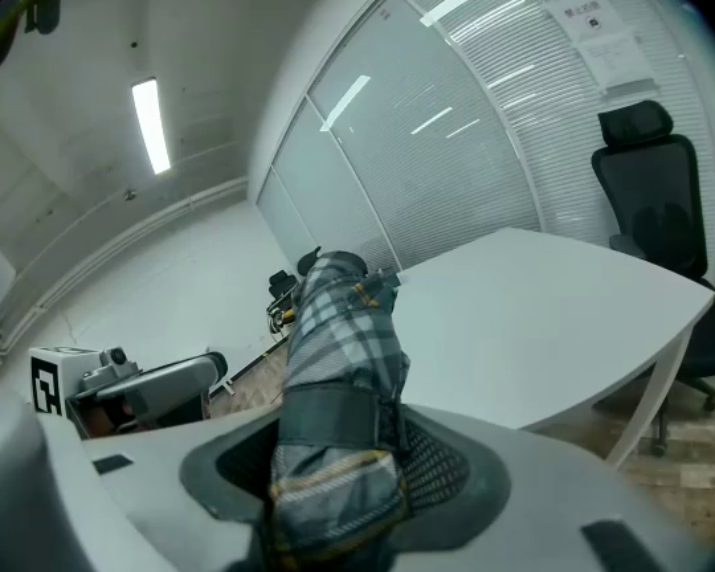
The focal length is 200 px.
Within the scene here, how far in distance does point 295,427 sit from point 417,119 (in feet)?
4.69

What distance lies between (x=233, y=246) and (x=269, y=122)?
1.84 metres

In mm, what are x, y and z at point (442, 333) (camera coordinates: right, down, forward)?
(205, 110, 453)

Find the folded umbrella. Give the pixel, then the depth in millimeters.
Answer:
(340,356), 84 millimeters

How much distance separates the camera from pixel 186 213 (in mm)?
2385

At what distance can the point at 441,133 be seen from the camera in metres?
0.94

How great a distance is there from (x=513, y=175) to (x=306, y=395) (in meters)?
1.27

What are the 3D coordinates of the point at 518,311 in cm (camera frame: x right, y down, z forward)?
(35.5, 5.1, 37.6)

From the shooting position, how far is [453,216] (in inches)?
46.25

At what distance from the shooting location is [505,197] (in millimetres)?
912

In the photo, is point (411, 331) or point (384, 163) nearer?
point (411, 331)

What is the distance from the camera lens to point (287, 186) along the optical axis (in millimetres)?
2098

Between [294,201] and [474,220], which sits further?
[294,201]

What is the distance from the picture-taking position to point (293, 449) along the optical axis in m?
0.06

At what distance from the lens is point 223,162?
257.4 cm

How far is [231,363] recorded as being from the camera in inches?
105.42

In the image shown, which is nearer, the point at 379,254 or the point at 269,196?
the point at 379,254

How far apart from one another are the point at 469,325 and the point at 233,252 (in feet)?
10.63
